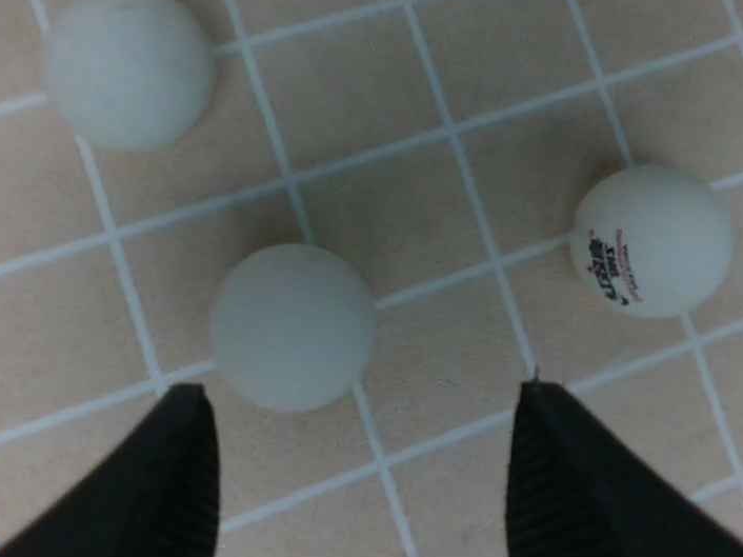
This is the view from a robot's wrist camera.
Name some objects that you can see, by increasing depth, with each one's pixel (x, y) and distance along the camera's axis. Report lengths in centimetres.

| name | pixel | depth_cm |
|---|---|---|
| white ball | [293, 327] | 21.4 |
| white ball | [651, 241] | 23.2 |

